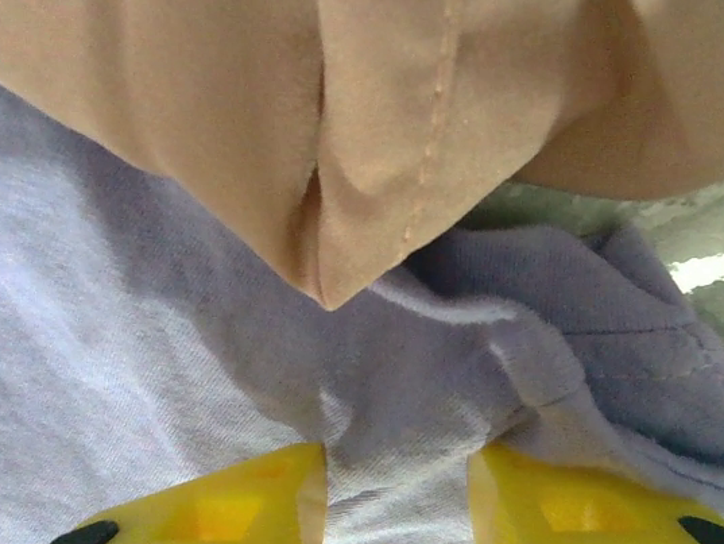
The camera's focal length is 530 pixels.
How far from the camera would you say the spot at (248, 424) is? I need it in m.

0.095 m

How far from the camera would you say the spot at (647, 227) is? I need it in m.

0.075 m

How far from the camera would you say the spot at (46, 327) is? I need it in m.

0.099 m

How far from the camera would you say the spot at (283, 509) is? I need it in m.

0.068 m

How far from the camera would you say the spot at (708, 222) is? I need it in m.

0.074 m

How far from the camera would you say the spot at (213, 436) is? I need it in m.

0.097 m

